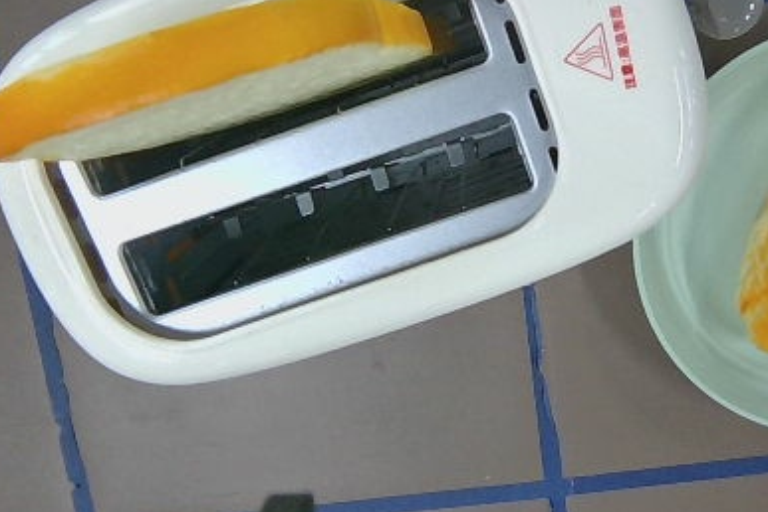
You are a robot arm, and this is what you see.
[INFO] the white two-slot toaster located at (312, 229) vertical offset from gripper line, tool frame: up: 2.3cm
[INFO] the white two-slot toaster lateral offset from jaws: left: 8.3cm
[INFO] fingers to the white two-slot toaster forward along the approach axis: 15.3cm
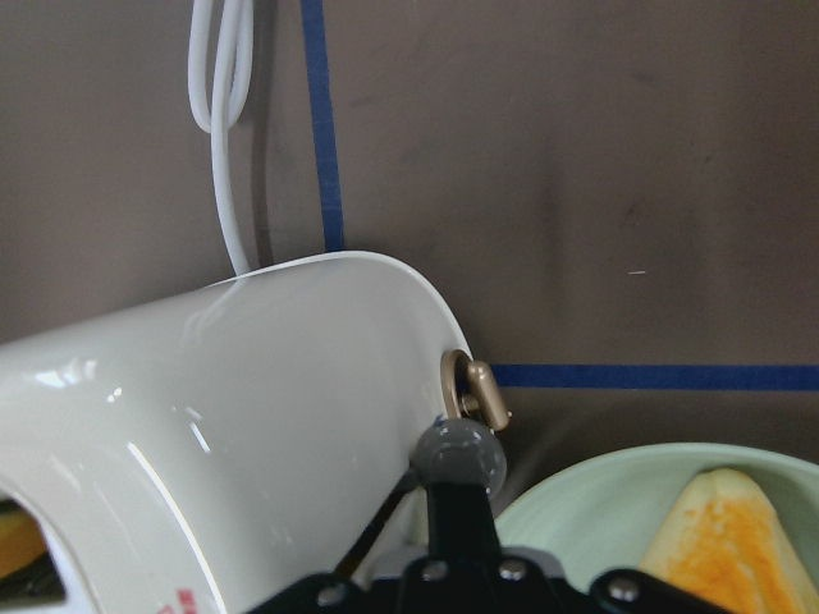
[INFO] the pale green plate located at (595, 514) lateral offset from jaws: right: 6.4cm
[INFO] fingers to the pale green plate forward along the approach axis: 8.3cm
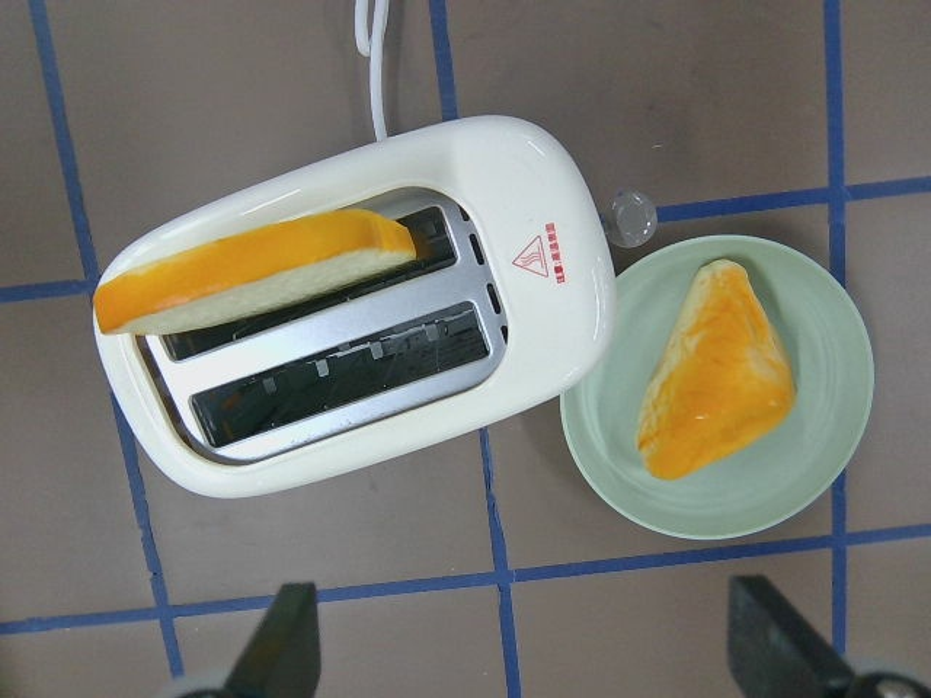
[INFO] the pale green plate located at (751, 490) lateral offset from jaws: right: 17.8cm
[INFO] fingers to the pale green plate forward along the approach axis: 29.0cm
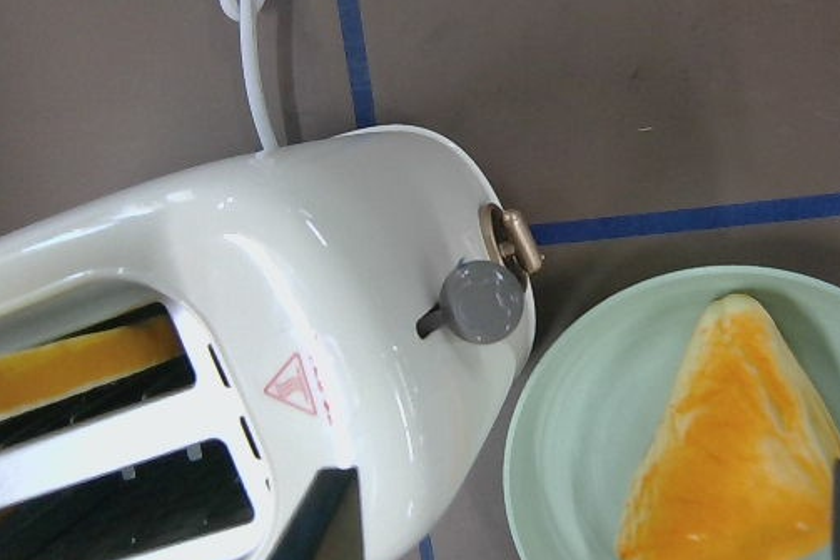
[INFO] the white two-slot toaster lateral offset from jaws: left: 7.3cm
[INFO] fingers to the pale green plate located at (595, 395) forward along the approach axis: 18.9cm
